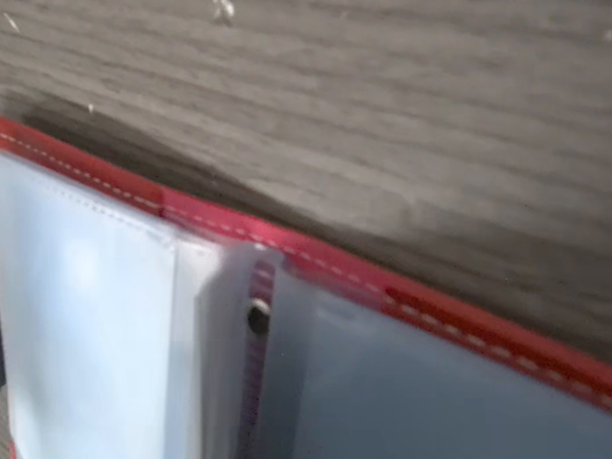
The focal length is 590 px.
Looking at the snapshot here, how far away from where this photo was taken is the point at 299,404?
10.1cm

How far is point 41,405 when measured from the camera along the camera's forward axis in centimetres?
14.5

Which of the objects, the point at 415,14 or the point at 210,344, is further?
the point at 210,344

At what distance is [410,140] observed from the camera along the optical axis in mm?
82

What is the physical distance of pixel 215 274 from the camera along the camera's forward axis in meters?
0.10

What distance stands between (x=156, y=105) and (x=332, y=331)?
0.05m

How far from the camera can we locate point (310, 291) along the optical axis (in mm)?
95

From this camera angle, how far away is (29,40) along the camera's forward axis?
0.12m

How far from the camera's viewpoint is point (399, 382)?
91 millimetres

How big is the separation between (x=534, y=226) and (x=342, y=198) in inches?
1.01

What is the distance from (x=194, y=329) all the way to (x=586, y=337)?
61 millimetres

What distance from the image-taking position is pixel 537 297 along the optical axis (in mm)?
80

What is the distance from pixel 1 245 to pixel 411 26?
0.11 m

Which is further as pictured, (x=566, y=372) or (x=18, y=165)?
(x=18, y=165)

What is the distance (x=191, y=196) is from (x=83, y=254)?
32mm

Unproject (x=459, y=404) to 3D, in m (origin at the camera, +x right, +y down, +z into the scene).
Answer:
(0.020, 0.022, 0.087)

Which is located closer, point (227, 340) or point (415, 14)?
point (415, 14)

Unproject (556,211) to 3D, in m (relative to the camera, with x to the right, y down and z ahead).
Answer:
(0.028, -0.002, 0.076)

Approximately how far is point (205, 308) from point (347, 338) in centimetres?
2.5

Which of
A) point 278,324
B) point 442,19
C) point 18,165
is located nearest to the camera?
point 442,19

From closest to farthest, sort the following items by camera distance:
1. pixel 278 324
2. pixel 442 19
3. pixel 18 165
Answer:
1. pixel 442 19
2. pixel 278 324
3. pixel 18 165

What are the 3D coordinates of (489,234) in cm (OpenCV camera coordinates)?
(2.2, 0.0, 8.0)

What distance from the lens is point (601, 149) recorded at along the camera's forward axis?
0.234ft
